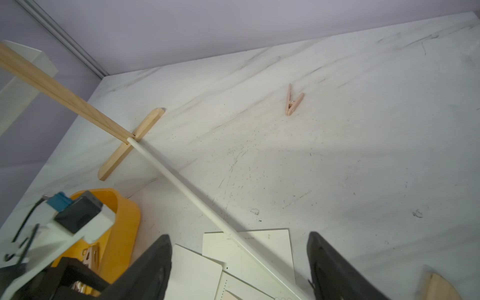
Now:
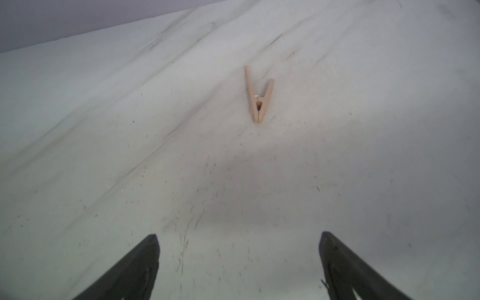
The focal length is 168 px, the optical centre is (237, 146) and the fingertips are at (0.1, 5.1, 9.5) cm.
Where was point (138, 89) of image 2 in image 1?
[229, 89]
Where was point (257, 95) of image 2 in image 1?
[292, 100]
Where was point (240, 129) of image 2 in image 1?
[276, 117]
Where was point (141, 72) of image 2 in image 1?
[232, 80]
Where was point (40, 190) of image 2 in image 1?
[181, 126]
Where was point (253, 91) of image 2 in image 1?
[290, 98]
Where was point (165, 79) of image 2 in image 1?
[244, 86]
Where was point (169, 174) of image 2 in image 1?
[235, 131]
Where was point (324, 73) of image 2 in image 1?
[340, 94]
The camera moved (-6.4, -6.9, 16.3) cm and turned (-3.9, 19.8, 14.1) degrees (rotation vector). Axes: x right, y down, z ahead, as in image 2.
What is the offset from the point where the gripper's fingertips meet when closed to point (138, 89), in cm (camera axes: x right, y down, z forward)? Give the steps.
Match in image 1: (229, 89)
Lens distortion: small, but non-square pixels can throw off triangulation
Depth ≈ 23.8 cm
Right of the camera ≈ -14.0 cm
Down from the camera ≈ -7.5 cm
Offset = (right, down, depth) - fingertips = (-14.0, -7.5, 23.8) - (0.1, 5.1, 9.5) = (-14.1, -12.6, 14.3) cm
If I closed now, would that point be between the fingertips? no
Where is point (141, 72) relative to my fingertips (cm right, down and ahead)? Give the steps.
Match in image 1: (232, 80)
Lens distortion: small, but non-square pixels can throw off triangulation
Depth ≈ 25.0 cm
Right of the camera ≈ -14.3 cm
Down from the camera ≈ -10.2 cm
Offset = (right, down, depth) - fingertips = (-14.3, -10.2, 25.0) - (0.1, 5.1, 9.5) = (-14.4, -15.3, 15.5) cm
If I closed now, would that point be between the fingertips? no
